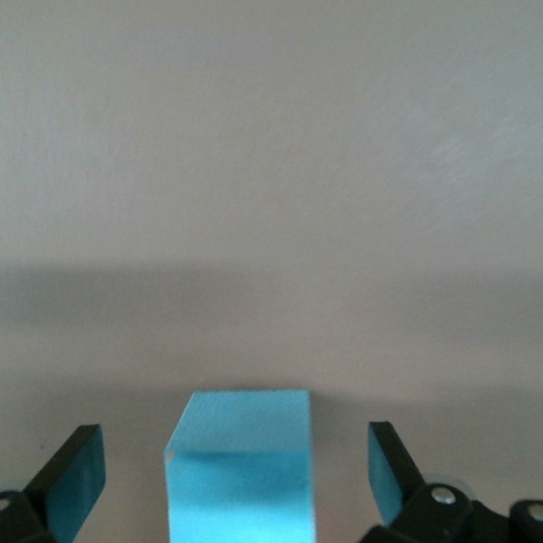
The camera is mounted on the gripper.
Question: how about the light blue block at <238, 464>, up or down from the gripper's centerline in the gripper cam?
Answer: Down

